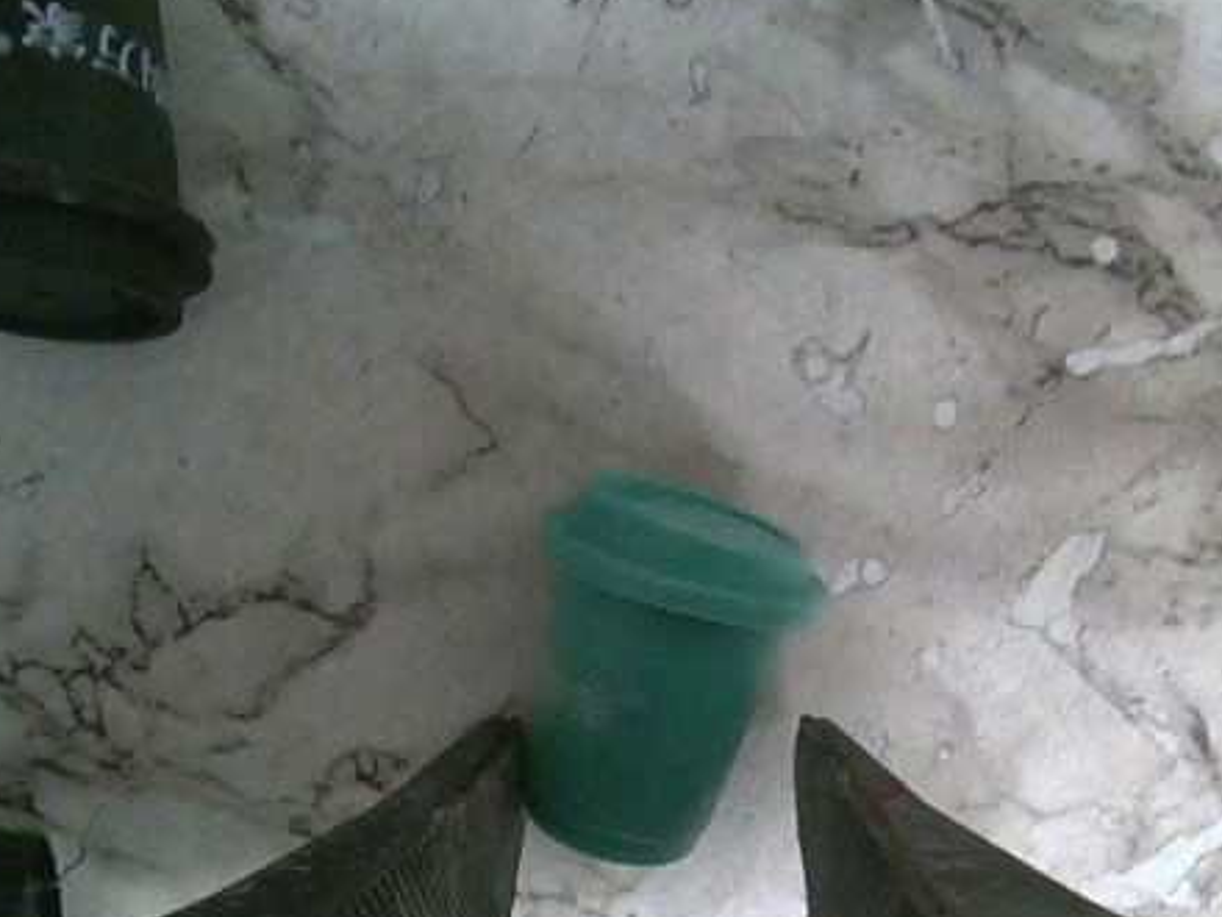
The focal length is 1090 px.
depth to the capsule at <662, 665>: 13.3 cm
length (the capsule at <662, 665>): 5.0 cm
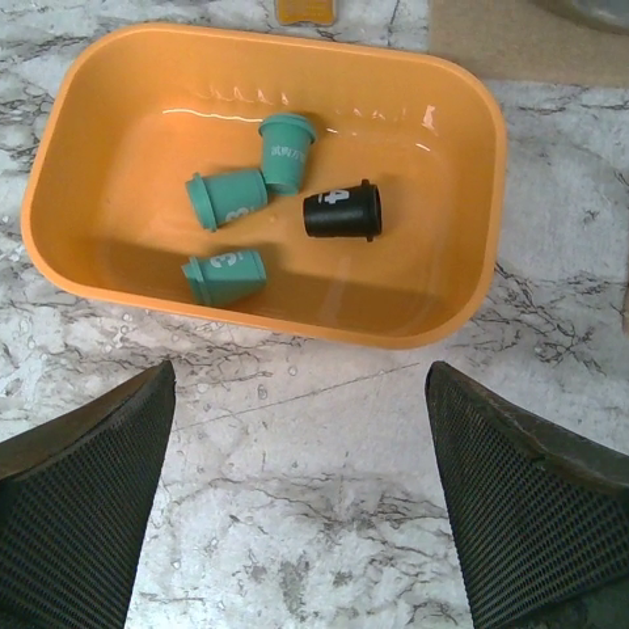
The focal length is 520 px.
depth to the orange storage basket at <477, 118>: 27.9 cm
length (the orange storage basket at <477, 118>): 24.3 cm
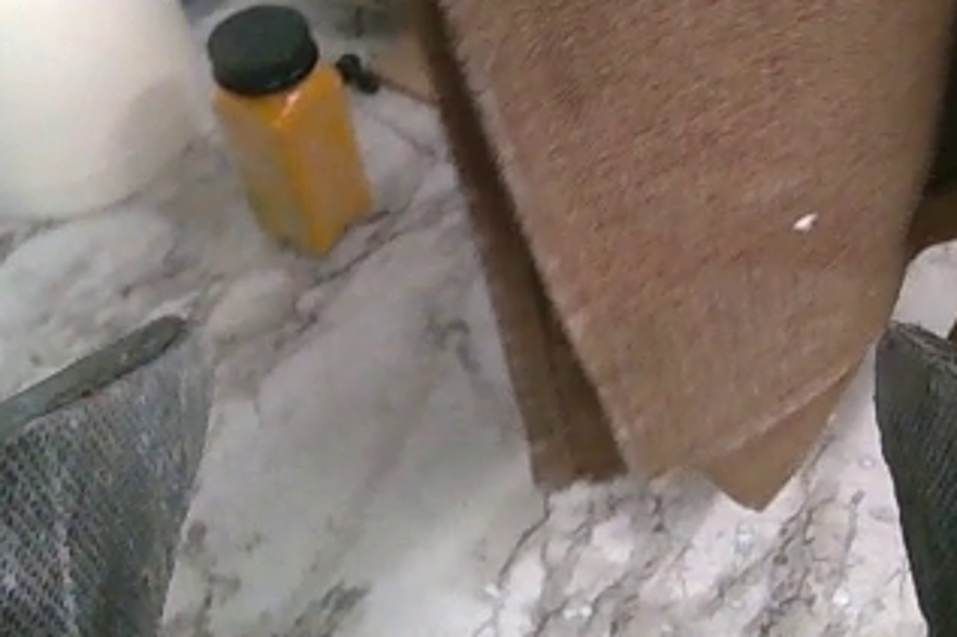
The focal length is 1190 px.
depth to the amber bottle at <294, 122>: 47.2 cm
length (the amber bottle at <294, 122>): 11.1 cm
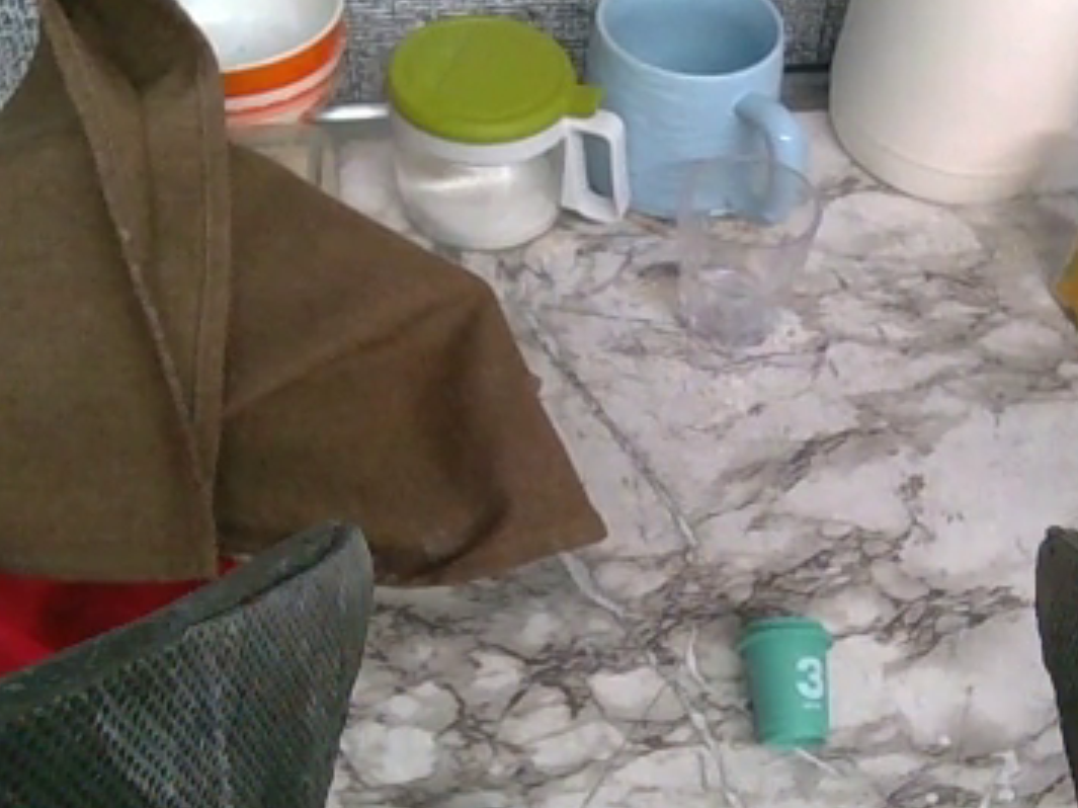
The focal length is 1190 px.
depth to the teal capsule at <784, 678>: 42.7 cm
length (the teal capsule at <784, 678>): 4.6 cm
